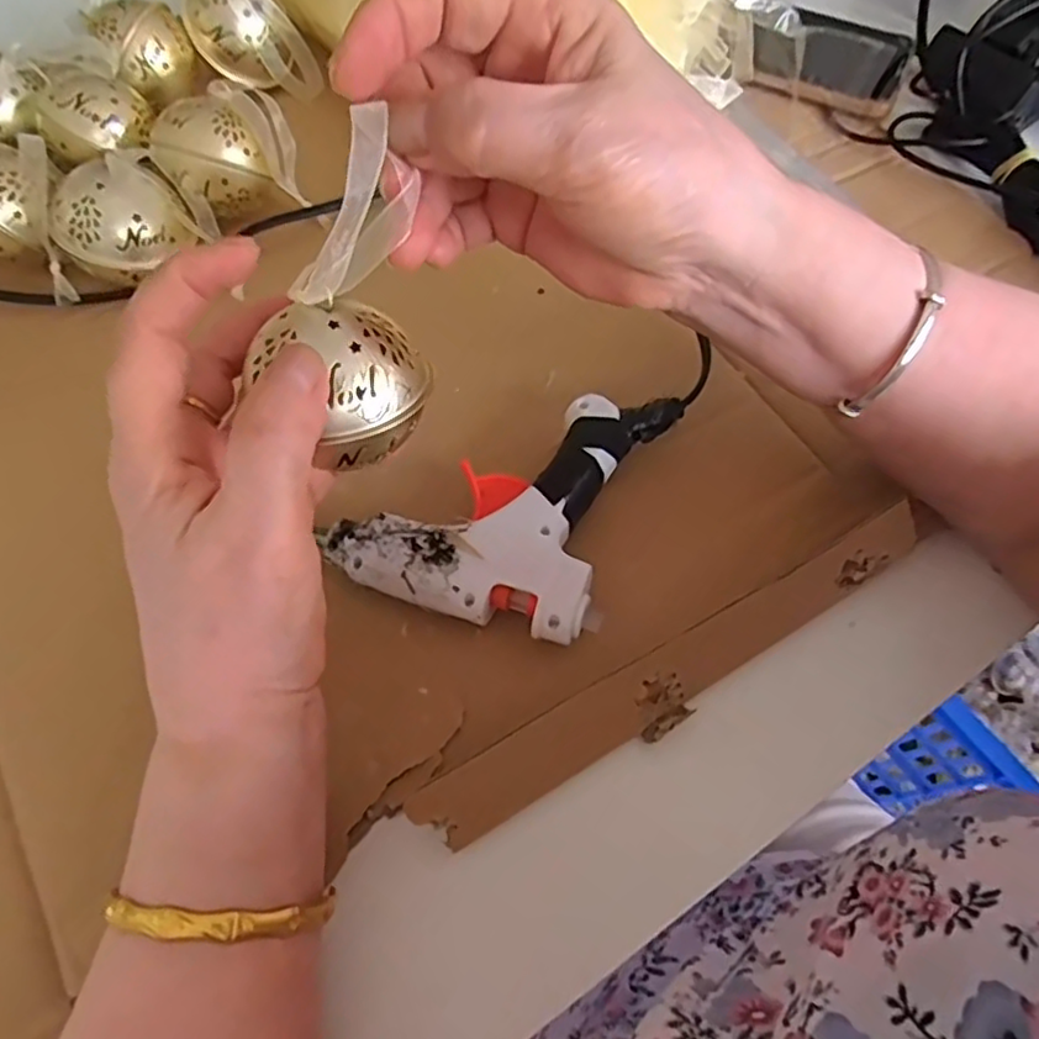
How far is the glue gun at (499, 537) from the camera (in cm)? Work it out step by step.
Edge pixels: (323, 551), (685, 402)
True size ≈ 16.1 cm
Size in the image = √((685 − 323)² + (551 − 402)²) = 391 px
Focal length ≈ 740 px
Depth = focal length × true size / size in the image = 740 × 16.1 / 391 = 30.5 cm
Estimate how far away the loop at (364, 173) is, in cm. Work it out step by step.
Edge pixels: (386, 103), (317, 304)
True size ≈ 5.9 cm
Size in the image = √((386 − 317)² + (304 − 103)²) = 213 px
Depth = focal length × true size / size in the image = 740 × 5.9 / 213 = 20.5 cm
